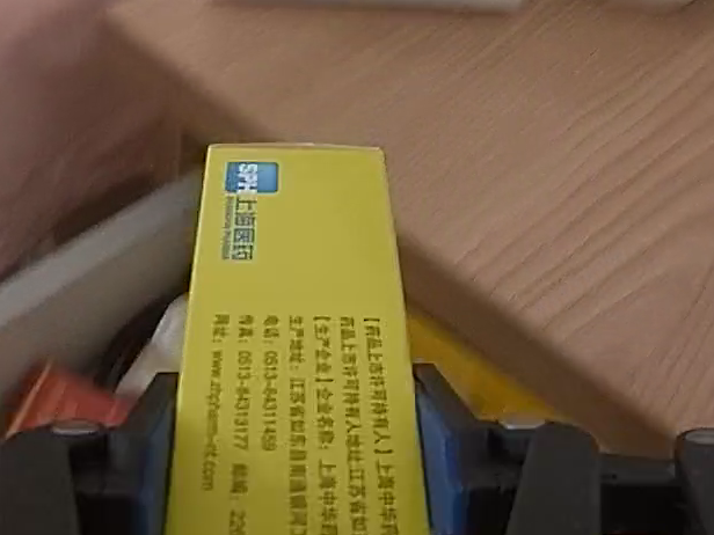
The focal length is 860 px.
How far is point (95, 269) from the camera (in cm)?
32.9
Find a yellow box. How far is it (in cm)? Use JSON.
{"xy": [298, 520], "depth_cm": 10.7}
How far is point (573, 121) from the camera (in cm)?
31.5
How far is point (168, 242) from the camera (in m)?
0.358
